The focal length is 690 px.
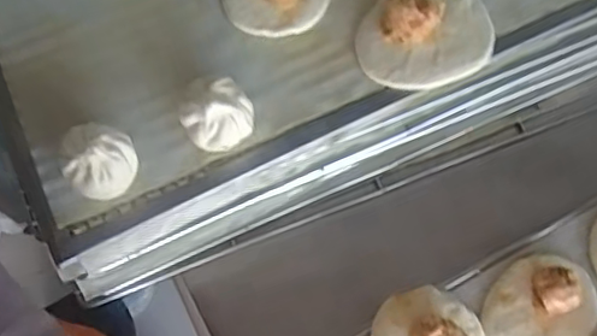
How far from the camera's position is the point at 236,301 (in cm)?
67.5

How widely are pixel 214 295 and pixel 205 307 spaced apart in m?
0.018

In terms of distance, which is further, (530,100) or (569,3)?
(530,100)

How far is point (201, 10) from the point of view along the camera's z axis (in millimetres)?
561

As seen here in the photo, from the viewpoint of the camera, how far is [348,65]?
0.550 m

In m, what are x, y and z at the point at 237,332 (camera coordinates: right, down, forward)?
(-0.061, 0.166, 0.683)

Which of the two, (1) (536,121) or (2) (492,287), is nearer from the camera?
(2) (492,287)

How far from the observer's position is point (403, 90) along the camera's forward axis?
542mm

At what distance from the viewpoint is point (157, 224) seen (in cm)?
52.2

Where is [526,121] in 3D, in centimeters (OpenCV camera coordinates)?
(21.7, -4.4, 66.5)

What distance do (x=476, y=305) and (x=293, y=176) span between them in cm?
18.8

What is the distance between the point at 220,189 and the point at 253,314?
0.200 metres

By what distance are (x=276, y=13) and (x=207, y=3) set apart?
0.184 feet

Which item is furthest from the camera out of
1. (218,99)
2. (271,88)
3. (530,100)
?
(530,100)

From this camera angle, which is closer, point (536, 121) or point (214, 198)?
point (214, 198)

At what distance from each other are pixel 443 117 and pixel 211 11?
0.689 feet

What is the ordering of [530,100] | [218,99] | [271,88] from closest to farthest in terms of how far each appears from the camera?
[218,99] < [271,88] < [530,100]

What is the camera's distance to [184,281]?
675 mm

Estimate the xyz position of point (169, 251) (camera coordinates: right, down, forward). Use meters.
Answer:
(-0.107, 0.069, 0.564)

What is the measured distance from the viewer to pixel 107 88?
54.6cm

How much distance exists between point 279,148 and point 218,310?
227 millimetres

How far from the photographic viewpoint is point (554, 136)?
67.7 cm

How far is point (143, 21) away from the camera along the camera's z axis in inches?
21.94
